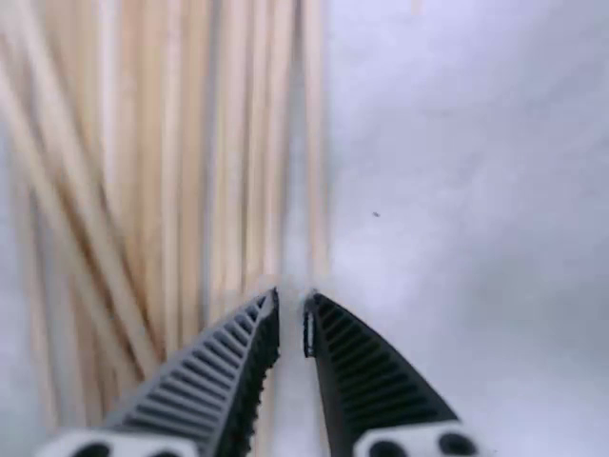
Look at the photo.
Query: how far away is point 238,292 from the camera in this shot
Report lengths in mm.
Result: ~155 mm
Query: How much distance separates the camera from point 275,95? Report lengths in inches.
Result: ~5 in
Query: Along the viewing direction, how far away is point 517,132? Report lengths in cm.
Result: ~12 cm
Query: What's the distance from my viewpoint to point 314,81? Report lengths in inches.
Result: ~5 in
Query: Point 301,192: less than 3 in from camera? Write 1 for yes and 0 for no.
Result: 0
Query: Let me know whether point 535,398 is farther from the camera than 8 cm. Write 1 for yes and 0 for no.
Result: 1
